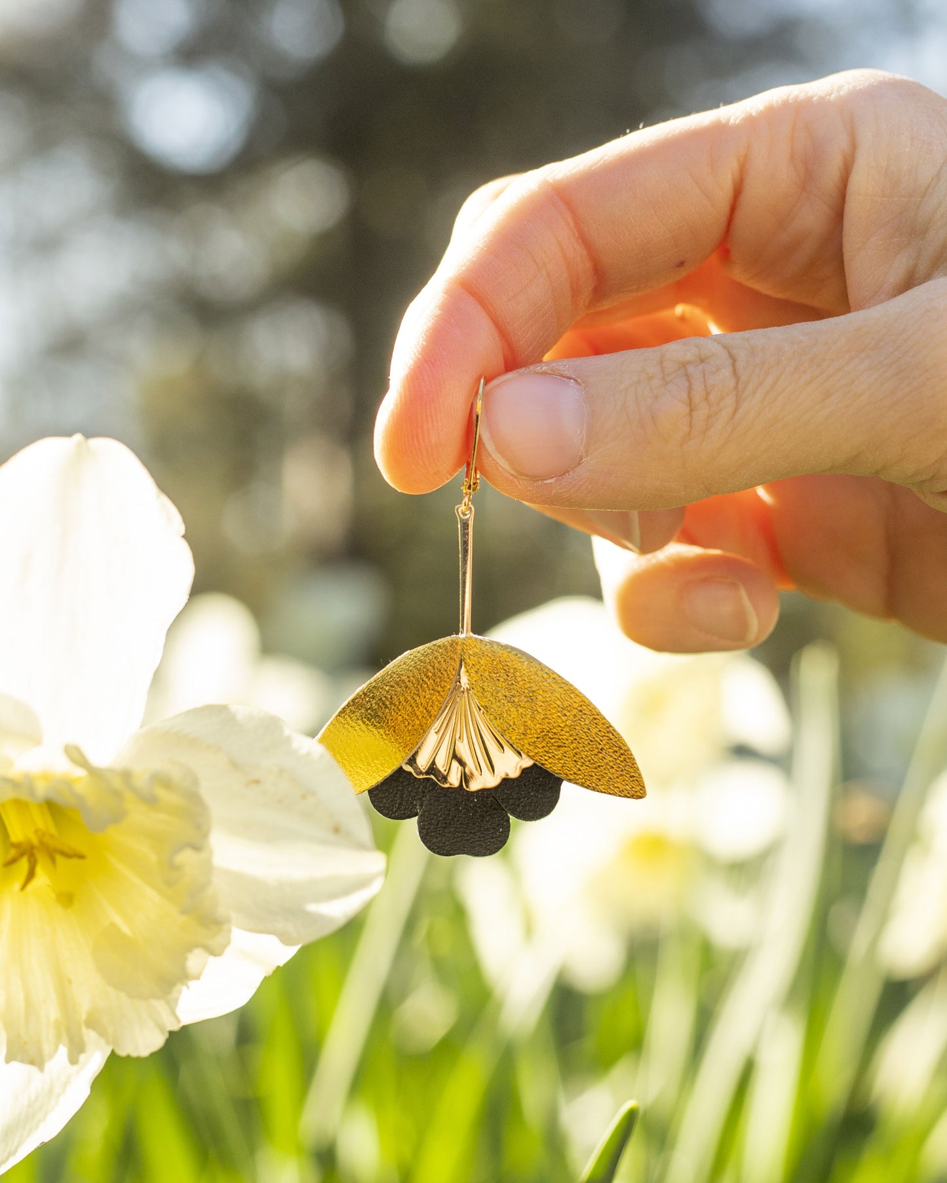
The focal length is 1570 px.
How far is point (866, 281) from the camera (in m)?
0.264
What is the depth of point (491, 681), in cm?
20.6
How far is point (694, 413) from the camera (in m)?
0.218
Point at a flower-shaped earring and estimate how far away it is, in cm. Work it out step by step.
Pixel: (475, 728)
Opposite edges: (482, 380), (506, 838)
Size in pixels = sqrt((506 - 482)^2 + (838 - 380)^2) = 459 px
Real size ≈ 6.0 cm
Depth = focal length * real size / size in pixels = 1570 * 6.0 / 459 = 20.5 cm
